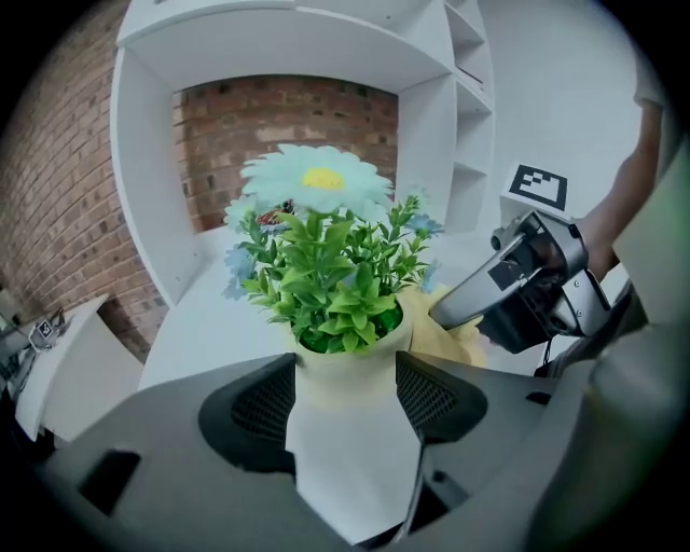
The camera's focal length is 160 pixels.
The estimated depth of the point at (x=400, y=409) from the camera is 0.13 metres.
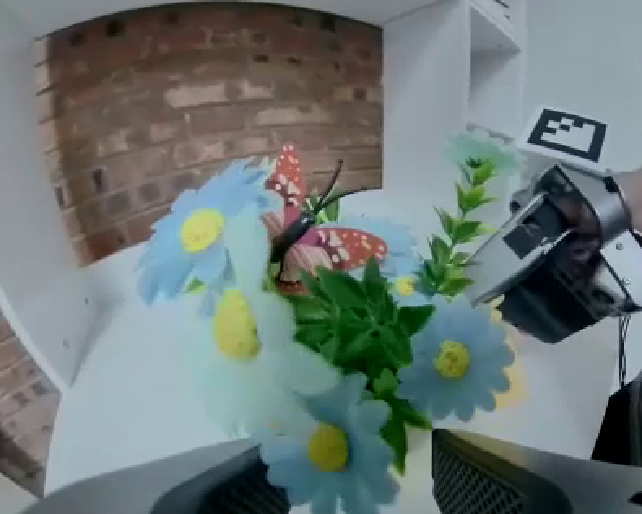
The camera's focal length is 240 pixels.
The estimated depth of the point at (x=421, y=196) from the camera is 0.56 metres.
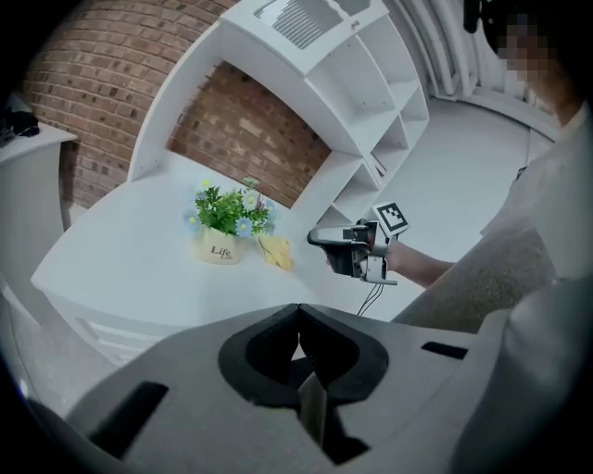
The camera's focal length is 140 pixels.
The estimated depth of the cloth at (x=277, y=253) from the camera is 0.42 metres.
